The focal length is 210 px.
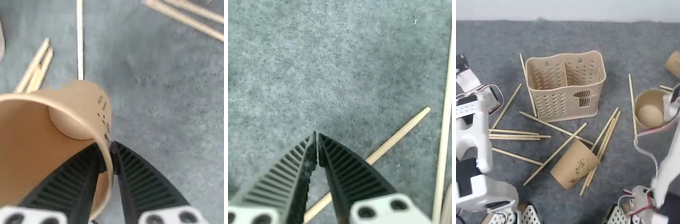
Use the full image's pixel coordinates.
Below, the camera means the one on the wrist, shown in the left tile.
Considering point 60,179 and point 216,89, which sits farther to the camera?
point 216,89

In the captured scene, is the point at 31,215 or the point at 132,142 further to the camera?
the point at 132,142

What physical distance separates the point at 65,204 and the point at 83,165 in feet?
0.082

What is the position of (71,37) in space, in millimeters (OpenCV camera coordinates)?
(-49, -88, 256)

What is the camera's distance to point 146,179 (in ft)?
0.319

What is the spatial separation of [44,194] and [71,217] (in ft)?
0.053

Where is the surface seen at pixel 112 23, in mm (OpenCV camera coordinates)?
(0, -107, 255)

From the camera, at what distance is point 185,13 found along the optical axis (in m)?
0.254

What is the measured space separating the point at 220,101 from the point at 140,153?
0.409 feet

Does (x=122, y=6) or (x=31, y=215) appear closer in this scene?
(x=31, y=215)

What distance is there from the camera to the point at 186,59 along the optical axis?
262 mm

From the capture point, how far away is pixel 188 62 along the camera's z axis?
0.263 metres

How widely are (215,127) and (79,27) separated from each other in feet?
0.706

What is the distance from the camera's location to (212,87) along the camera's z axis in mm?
268

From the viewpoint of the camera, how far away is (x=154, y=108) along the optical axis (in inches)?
10.63

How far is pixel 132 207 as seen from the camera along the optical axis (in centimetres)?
8.2

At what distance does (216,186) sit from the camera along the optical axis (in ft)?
0.938
